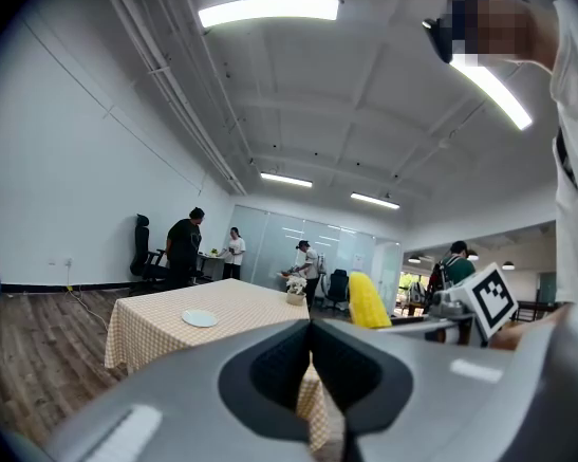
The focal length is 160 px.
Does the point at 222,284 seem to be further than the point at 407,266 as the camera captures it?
No

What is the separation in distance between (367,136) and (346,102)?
0.899 meters

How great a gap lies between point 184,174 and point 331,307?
14.708 feet

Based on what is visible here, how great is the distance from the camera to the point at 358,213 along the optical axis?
4509mm

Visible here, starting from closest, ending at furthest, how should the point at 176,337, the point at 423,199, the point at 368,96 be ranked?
the point at 176,337 < the point at 368,96 < the point at 423,199

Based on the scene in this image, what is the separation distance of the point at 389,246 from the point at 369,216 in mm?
1136

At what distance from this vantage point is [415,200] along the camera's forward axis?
13.248 ft

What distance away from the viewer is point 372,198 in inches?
128.46

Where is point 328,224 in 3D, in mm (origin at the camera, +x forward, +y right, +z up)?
(4458, 1116, 188)

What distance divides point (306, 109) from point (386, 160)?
2163mm

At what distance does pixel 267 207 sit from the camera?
4.674 metres

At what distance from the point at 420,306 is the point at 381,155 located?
330.0 centimetres

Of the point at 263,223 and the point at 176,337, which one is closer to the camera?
the point at 176,337

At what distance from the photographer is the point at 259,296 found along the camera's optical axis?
122.0 centimetres

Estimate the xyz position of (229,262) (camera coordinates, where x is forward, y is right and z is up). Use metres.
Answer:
(3.920, -1.513, -0.795)

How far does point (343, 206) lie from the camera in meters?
4.581

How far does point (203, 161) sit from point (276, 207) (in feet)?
7.456

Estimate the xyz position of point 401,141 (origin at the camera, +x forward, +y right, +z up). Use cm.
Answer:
(253.0, 220.2, 185.5)

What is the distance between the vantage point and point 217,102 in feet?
7.476

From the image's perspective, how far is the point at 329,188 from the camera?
473.7 cm

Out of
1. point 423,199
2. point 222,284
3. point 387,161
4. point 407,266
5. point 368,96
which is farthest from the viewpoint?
point 407,266

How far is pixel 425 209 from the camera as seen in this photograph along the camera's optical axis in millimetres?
3624

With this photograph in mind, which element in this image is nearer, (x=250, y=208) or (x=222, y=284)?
(x=222, y=284)
